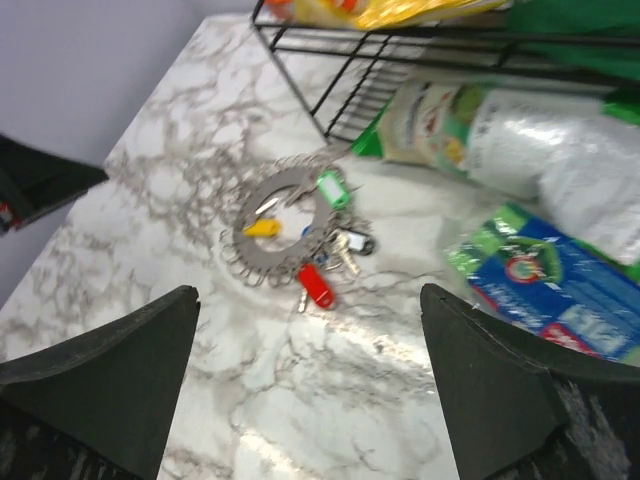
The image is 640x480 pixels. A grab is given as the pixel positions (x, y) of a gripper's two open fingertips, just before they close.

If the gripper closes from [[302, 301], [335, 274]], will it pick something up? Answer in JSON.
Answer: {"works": true}

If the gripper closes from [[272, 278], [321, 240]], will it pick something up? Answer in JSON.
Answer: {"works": false, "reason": "misses"}

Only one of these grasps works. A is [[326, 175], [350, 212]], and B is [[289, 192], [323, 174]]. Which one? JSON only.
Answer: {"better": "A", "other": "misses"}

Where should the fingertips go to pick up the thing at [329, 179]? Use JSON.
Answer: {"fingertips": [[319, 204], [355, 183]]}

